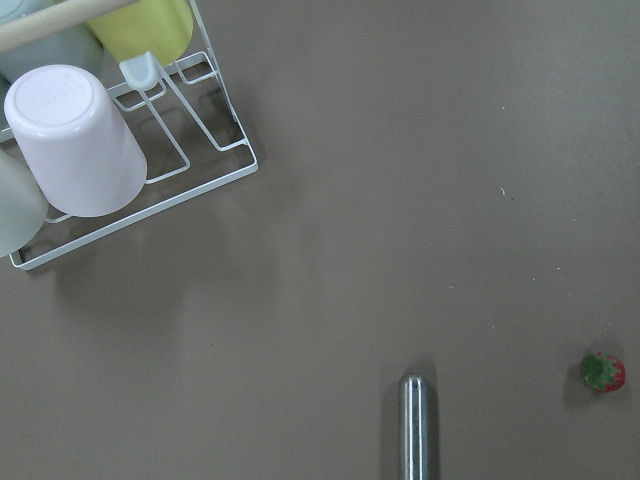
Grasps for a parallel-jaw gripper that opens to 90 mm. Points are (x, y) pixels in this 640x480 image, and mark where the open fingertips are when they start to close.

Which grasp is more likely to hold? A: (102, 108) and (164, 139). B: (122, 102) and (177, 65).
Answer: B

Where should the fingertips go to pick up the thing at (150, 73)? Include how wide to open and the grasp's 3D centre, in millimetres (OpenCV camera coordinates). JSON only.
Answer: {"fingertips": [[122, 118], [189, 66]], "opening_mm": 57, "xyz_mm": [-110, -101, 311]}

